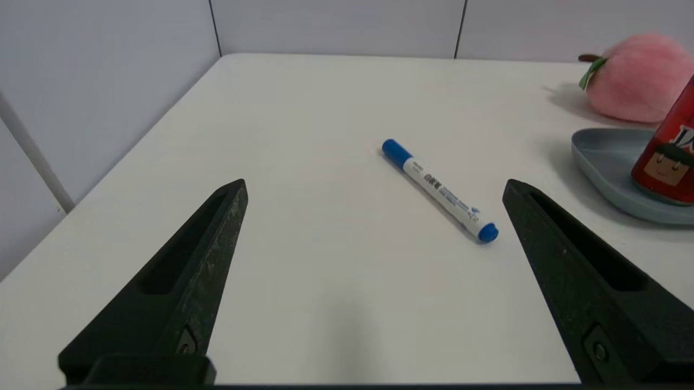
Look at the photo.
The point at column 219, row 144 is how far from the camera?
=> It's roughly 374 millimeters from the lens.
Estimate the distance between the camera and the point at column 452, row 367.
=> Around 190 millimeters.
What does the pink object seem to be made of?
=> It seems to be made of soft, plush fabric.
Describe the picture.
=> Between two black gripper fingers, a white marker with blue ends lies on a white table, with a red can on a blue-grey dish and a pink peach-like plush to the right.
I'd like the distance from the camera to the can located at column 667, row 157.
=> About 287 millimeters.
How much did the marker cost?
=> Can't tell from the photo.
